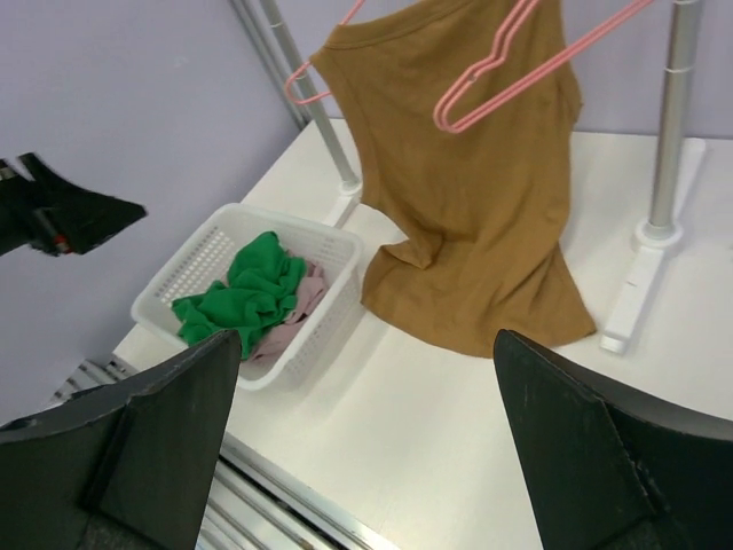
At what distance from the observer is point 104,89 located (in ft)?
2.530

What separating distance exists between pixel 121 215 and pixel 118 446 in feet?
1.512

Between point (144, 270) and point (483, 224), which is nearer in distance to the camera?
point (483, 224)

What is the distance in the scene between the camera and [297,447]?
602mm

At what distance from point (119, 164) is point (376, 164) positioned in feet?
1.757

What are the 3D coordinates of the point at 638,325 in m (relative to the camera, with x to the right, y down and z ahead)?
(0.325, 0.056, 0.541)

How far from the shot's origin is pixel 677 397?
48.2 centimetres

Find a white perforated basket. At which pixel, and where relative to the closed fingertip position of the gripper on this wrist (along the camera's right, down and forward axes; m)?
[246, 214], offset (-0.218, -0.134, 0.643)

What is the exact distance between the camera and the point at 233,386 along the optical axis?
14.2cm

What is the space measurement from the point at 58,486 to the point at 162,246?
963 millimetres

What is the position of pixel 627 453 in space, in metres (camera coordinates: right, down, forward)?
(0.042, 0.029, 0.074)

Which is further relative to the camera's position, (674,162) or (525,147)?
(525,147)

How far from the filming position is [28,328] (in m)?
0.771

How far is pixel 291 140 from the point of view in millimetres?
1145

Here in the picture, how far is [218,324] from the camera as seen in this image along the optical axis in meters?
0.630

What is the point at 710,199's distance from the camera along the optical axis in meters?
0.609

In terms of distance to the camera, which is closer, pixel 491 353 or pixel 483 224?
pixel 491 353

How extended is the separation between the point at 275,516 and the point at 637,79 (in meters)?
0.791
